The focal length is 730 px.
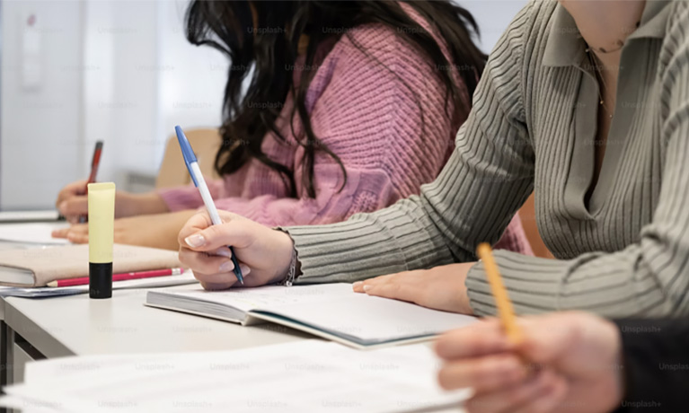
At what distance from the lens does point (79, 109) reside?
3520 mm

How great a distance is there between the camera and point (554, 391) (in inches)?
16.6

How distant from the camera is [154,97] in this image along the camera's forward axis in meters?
3.49

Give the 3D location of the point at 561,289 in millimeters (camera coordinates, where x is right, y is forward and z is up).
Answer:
(186, 626, -71)

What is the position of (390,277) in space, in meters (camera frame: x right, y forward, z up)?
(0.05, 0.88, -0.09)

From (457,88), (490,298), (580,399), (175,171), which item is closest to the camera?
(580,399)

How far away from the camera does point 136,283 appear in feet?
3.32

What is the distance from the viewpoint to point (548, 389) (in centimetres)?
42

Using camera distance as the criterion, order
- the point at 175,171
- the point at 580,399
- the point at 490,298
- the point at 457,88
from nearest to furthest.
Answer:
the point at 580,399 < the point at 490,298 < the point at 457,88 < the point at 175,171

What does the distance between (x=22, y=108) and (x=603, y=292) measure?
3364 mm

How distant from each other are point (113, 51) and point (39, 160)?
2.07ft

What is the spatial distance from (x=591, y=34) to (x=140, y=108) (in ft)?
9.87

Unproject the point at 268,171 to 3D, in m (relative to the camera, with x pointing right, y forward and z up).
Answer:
(-0.16, 1.50, 0.07)

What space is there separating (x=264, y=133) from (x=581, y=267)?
98 centimetres

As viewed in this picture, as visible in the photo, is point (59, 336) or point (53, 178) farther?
point (53, 178)

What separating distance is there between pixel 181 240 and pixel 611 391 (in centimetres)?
58

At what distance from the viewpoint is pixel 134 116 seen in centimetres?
353

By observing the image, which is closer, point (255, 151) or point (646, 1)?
point (646, 1)

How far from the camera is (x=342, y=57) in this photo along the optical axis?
1382 mm

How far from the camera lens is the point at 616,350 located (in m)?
0.45

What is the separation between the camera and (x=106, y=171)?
3576mm

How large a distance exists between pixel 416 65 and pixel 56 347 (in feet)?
2.74
